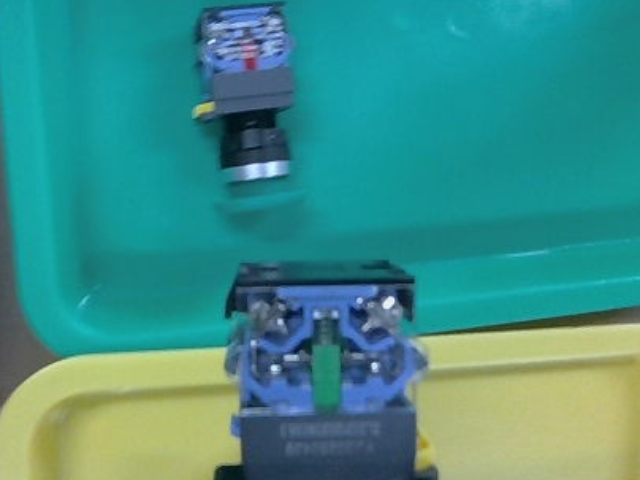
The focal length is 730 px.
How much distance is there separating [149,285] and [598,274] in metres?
0.20

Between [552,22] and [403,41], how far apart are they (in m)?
0.07

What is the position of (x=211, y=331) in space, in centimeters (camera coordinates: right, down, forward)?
(-4.3, 3.6, 28.6)

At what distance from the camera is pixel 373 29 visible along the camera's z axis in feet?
1.05

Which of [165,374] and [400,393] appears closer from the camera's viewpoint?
[400,393]

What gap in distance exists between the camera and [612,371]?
14.50 inches

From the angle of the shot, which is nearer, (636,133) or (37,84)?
(37,84)

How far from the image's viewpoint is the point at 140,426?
12.16 inches

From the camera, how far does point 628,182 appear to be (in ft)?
1.19

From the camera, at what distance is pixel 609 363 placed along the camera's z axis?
36.7 centimetres

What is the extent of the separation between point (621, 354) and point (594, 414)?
0.157ft

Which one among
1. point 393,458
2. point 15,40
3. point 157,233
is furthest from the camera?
point 157,233

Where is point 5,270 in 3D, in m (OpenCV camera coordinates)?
(-0.128, 0.012, 0.290)

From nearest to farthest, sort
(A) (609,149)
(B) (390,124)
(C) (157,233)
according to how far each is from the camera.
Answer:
(C) (157,233) → (B) (390,124) → (A) (609,149)

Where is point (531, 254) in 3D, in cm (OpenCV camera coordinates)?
(9.9, 0.7, 35.1)

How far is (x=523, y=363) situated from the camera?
354 mm

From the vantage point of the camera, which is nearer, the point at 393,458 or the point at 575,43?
the point at 393,458

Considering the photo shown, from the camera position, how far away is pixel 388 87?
1.065 feet

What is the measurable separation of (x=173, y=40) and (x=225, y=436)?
17.1cm

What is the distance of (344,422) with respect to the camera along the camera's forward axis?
13.8 cm

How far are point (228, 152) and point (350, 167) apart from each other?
0.201 ft

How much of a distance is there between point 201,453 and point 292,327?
0.641 feet

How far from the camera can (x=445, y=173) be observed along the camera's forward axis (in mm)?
336
